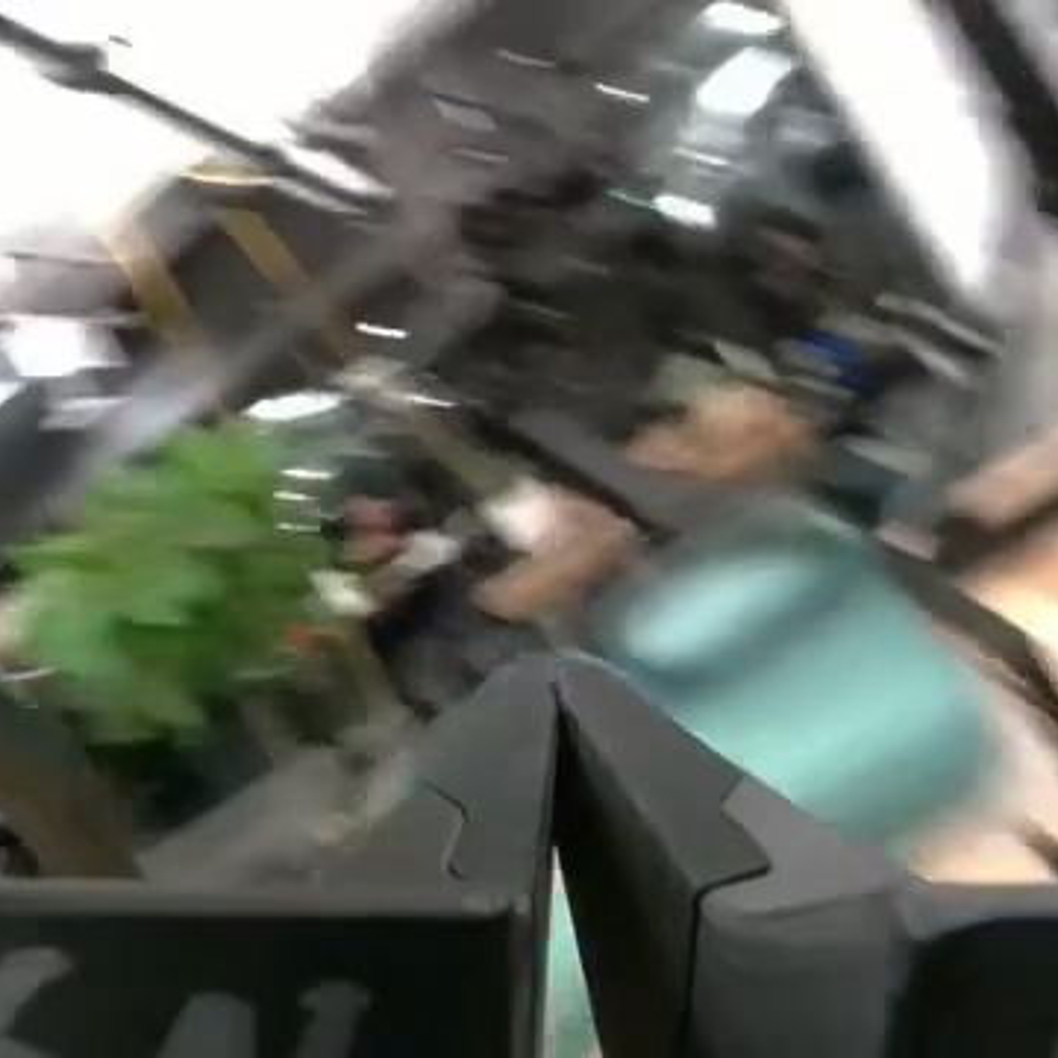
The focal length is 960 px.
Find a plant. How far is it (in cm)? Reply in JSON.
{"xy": [171, 601], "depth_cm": 56.1}
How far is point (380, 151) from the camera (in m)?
3.882
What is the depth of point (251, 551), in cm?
59.8
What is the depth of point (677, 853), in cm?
6.4
